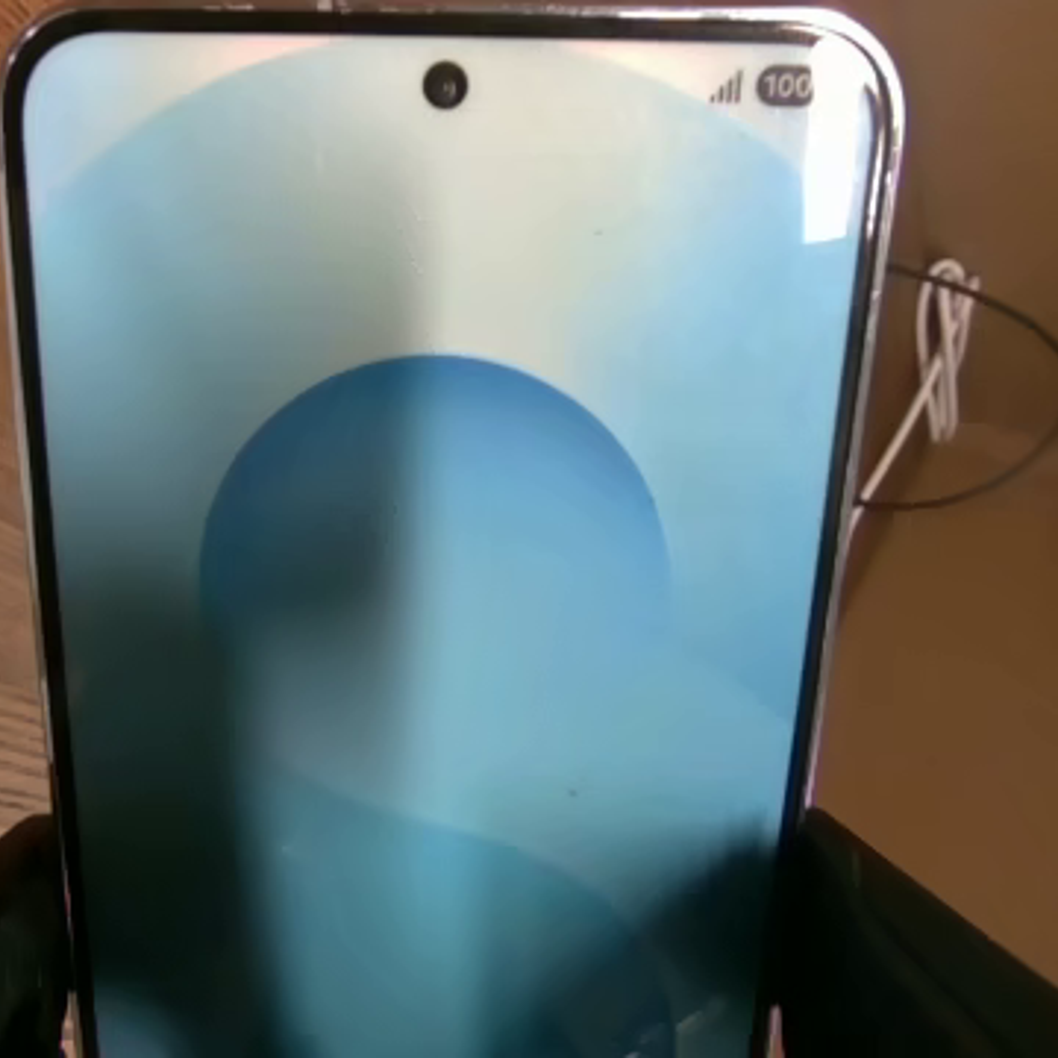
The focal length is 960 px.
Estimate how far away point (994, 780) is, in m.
0.745
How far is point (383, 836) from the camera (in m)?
0.089
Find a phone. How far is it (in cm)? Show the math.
Position in the image: (445, 260)
Edge pixels: (29, 536), (841, 532)
Size in pixels = √((841 - 29)² + (536 - 532)²) = 812 px
True size ≈ 7.1 cm
Depth = focal length × true size / size in pixels = 960 × 7.1 / 812 = 8.4 cm
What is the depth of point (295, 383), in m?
0.079
